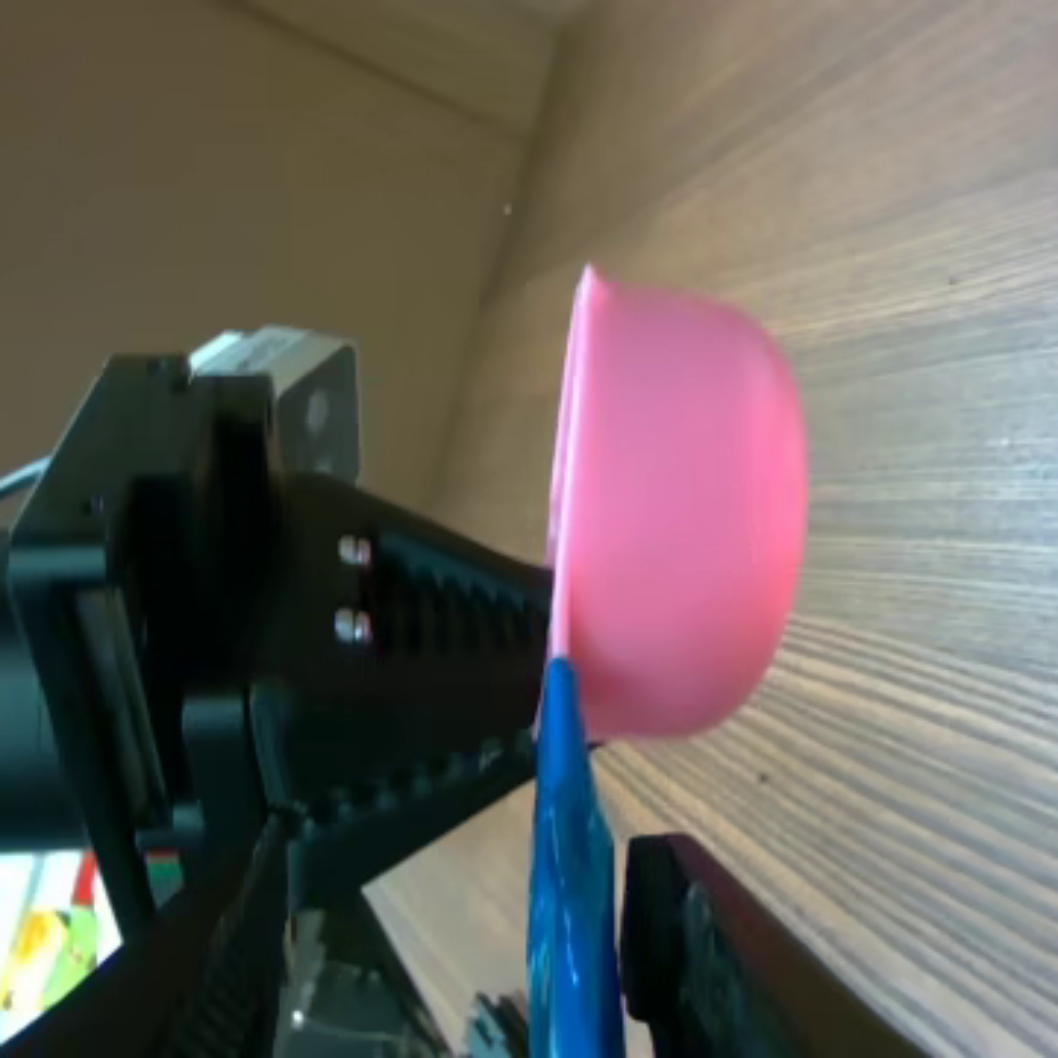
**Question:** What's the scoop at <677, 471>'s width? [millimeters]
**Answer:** 34 mm

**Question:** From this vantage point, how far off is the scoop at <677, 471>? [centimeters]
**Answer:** 12.4 cm

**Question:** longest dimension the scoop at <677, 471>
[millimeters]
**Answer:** 63 mm

